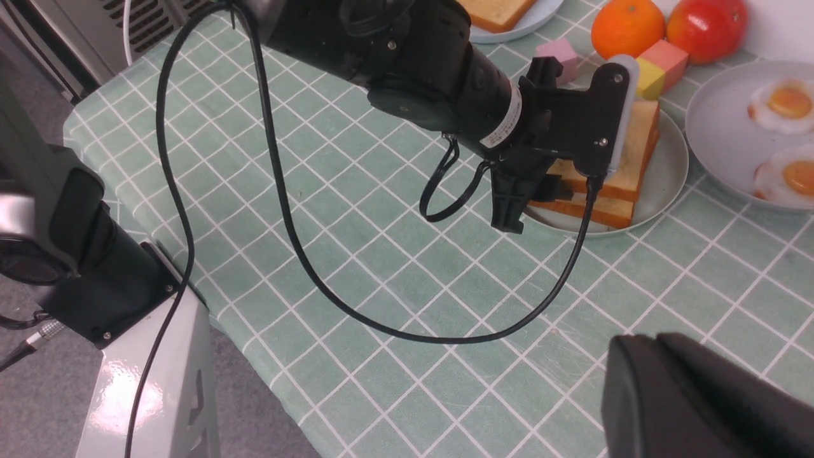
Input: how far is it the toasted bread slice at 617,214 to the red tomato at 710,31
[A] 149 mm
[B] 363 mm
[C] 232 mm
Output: C
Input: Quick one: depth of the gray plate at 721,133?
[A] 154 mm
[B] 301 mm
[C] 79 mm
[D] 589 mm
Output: D
